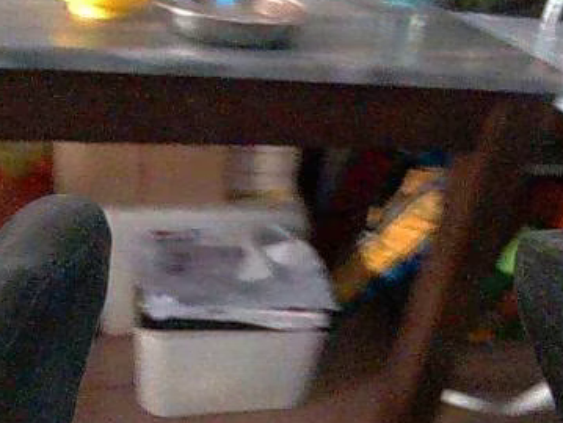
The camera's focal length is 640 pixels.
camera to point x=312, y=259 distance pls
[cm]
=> About 110.1 cm.
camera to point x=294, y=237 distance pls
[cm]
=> About 116.9 cm.
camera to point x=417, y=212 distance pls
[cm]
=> About 106.1 cm.
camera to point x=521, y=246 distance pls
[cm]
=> About 10.3 cm.
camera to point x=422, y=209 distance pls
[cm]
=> About 105.4 cm.
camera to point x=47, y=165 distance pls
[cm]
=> About 112.0 cm.
